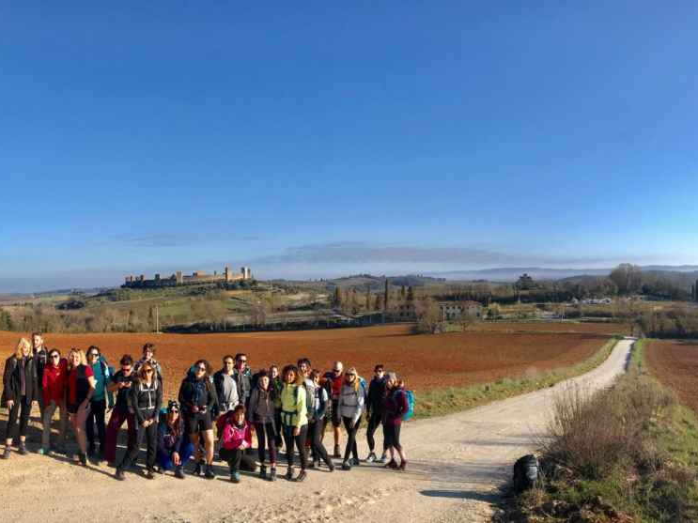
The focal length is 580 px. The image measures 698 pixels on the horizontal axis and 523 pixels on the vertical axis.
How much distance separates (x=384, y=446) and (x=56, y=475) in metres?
5.42

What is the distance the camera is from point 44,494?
7707 mm

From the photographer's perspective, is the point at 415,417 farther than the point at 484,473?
Yes

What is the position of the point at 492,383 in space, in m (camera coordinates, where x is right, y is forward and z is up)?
(6.96, 28.68, -5.97)

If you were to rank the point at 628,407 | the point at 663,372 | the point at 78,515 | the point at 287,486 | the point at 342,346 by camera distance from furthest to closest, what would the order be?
the point at 342,346 > the point at 663,372 > the point at 628,407 > the point at 287,486 > the point at 78,515

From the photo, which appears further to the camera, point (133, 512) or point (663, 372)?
point (663, 372)

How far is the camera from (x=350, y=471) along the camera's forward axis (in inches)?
392

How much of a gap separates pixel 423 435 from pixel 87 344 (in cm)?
5031

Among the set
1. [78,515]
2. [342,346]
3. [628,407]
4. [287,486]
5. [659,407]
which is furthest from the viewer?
[342,346]

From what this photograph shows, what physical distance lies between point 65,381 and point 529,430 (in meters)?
11.6

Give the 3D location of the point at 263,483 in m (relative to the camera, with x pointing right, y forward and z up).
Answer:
(-1.35, 9.00, -3.49)

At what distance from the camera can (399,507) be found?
27.4 feet

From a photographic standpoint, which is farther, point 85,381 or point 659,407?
point 659,407

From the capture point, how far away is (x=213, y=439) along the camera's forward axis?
983 cm

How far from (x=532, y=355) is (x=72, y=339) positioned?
1949 inches

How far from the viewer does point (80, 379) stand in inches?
362

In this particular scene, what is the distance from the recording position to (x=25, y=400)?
9171 mm

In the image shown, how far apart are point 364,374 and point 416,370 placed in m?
5.16

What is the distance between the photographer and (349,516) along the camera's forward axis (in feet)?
25.7

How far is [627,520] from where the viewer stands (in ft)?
27.6

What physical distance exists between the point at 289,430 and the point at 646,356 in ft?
203

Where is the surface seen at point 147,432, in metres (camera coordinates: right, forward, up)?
(-3.18, 8.88, -2.69)

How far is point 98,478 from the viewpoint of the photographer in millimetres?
8490
